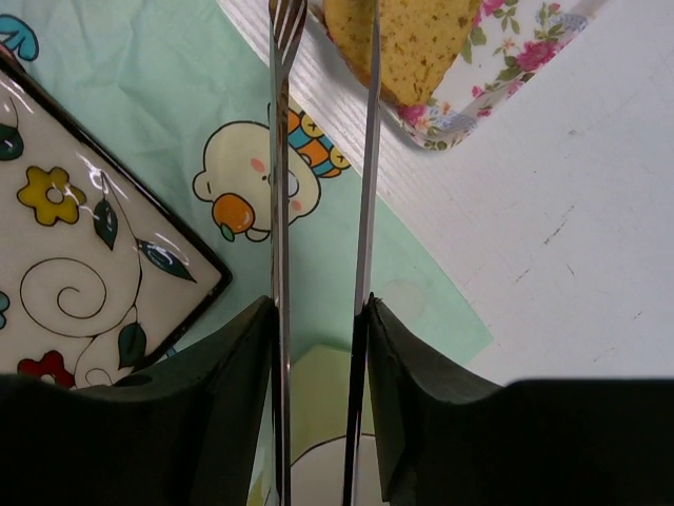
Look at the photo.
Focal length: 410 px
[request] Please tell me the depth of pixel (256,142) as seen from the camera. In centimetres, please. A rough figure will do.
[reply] It's 24 centimetres away.
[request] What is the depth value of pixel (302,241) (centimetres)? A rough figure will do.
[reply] Around 26 centimetres.
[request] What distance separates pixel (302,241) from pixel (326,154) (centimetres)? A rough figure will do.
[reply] About 6 centimetres.
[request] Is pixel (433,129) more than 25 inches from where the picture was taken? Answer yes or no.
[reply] No.
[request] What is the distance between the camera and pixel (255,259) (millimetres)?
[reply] About 259 millimetres from the camera.
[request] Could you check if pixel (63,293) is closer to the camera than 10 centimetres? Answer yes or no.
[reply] No.
